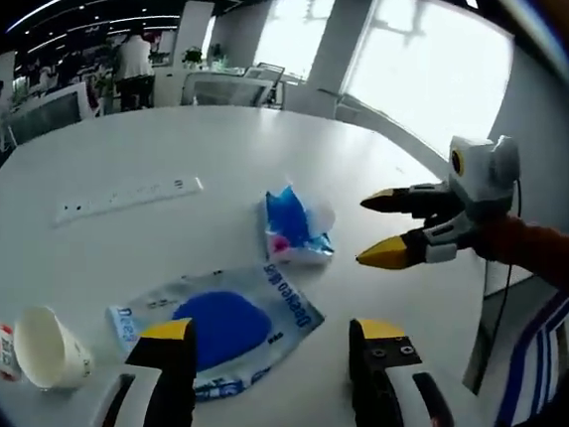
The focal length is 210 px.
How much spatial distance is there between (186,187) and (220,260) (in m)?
0.169

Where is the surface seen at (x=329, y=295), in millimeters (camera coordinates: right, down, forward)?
(60, 110, 264)

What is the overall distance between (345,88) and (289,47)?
4.427 ft

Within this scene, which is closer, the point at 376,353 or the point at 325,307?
the point at 376,353

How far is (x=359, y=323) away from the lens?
9.3cm

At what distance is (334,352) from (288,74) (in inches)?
138.29

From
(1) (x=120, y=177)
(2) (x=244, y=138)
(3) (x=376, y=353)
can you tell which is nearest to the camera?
(3) (x=376, y=353)

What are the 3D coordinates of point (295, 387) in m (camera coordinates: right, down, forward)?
(0.012, 0.185, 0.167)

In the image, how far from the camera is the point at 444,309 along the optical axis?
0.277 metres

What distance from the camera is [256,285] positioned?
0.240 meters

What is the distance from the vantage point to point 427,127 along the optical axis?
154.5 cm

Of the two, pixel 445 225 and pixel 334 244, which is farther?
pixel 334 244

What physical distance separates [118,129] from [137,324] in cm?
62.2

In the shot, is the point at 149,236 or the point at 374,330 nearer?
the point at 374,330

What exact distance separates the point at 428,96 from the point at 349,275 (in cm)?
208.5

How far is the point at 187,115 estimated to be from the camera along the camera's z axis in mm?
605

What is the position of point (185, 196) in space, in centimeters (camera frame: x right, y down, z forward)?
(-17.1, -3.1, 33.5)

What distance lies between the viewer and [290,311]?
0.227 meters

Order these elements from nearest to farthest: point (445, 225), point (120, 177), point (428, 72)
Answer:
point (445, 225) < point (120, 177) < point (428, 72)

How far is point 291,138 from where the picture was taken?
607 millimetres

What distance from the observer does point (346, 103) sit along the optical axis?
2200 millimetres

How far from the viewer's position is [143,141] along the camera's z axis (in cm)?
44.0

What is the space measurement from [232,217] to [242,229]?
1.11 inches
